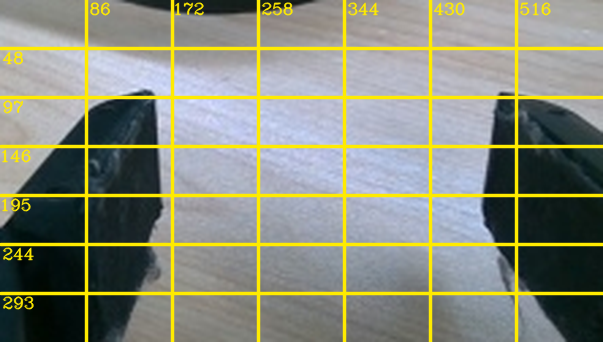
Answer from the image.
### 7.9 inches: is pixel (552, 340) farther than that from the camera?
No.

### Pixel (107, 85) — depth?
5.6 inches.

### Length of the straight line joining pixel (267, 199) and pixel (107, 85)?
2.0 inches.

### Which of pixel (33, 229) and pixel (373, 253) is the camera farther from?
Pixel (373, 253).

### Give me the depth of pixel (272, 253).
5.0 inches.

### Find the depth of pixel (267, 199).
5.2 inches.

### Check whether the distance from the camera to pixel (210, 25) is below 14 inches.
Yes.

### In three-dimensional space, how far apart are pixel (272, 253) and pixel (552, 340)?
2.3 inches.

